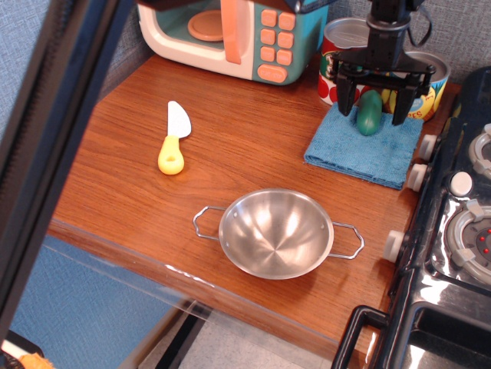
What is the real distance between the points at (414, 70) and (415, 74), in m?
0.016
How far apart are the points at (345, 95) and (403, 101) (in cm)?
6.0
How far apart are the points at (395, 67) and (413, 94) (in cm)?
3.2
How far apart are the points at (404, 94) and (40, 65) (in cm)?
37.8
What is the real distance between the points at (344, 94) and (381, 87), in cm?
3.8
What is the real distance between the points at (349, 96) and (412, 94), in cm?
6.6
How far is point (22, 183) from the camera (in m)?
0.174
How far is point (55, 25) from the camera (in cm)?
17.2
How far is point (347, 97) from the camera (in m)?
0.497
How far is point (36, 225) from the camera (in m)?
0.189
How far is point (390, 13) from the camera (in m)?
0.421
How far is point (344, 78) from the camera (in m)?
0.483
